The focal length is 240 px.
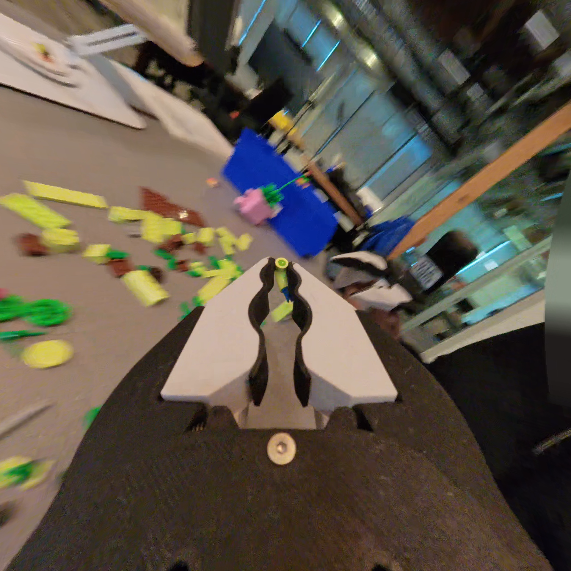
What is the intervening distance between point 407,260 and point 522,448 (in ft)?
13.296

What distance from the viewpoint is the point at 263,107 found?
2.052 metres

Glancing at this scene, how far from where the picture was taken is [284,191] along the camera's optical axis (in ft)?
1.663

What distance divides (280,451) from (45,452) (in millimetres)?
135

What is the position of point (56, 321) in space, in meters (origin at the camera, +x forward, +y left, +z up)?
(0.145, 0.139, -0.022)

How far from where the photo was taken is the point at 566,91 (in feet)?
8.437

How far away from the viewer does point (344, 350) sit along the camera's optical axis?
0.254 feet

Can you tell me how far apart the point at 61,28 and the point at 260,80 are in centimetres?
190.0

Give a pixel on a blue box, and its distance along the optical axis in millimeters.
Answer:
[301, 218], 518 millimeters

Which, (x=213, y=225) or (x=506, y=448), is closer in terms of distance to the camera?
(x=506, y=448)

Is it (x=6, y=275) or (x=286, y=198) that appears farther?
(x=286, y=198)

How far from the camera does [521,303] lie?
2483 millimetres

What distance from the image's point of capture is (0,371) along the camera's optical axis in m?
0.119

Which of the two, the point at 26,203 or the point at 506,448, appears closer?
the point at 26,203

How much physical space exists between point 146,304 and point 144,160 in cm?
25.4

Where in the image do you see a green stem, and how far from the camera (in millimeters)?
(290, 182), 451 millimeters

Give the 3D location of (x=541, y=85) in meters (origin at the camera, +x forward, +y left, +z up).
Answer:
(2.237, -2.390, 1.865)

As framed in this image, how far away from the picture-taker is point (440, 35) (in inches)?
130.98

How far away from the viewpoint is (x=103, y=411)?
60 mm
